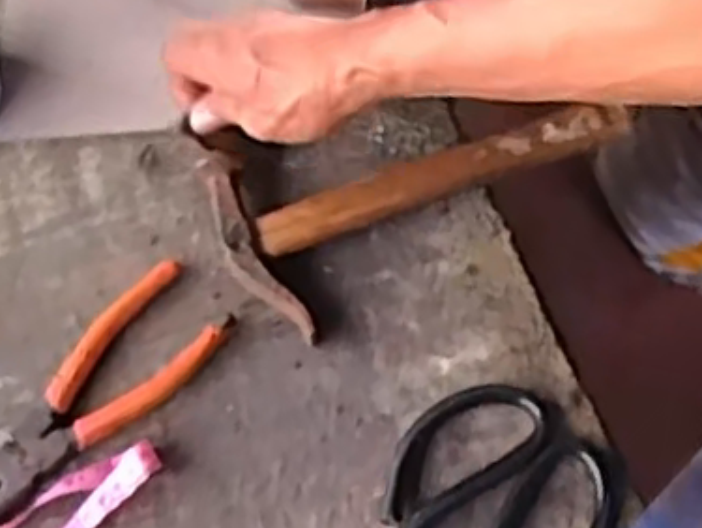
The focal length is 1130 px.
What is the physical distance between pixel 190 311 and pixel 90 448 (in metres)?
0.09

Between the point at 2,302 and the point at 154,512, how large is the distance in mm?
145

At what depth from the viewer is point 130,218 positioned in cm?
63.6

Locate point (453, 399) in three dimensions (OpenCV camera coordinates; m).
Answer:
(0.052, 0.068, 0.577)

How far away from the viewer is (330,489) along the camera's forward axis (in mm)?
567

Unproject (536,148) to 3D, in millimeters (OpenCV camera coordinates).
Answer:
(104, -64, 627)

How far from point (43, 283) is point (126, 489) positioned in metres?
0.13

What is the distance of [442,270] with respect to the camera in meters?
0.62

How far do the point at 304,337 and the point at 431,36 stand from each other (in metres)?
0.18

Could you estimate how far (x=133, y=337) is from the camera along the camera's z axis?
60.6 centimetres

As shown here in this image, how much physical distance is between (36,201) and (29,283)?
0.05 metres

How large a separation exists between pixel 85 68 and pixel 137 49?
0.03 m

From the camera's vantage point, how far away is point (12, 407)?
1.934 feet

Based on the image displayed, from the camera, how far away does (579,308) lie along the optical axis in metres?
1.51

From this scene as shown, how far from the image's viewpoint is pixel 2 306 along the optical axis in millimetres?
615

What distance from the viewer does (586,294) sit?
1517mm

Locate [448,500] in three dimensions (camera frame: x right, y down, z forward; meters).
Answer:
(0.048, 0.114, 0.560)

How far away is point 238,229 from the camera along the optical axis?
60.0 cm
